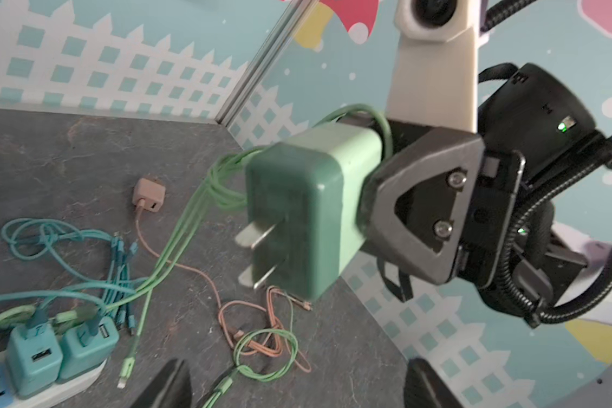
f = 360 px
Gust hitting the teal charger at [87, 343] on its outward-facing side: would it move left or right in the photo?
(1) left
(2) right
2
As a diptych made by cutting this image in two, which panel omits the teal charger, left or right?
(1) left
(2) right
2
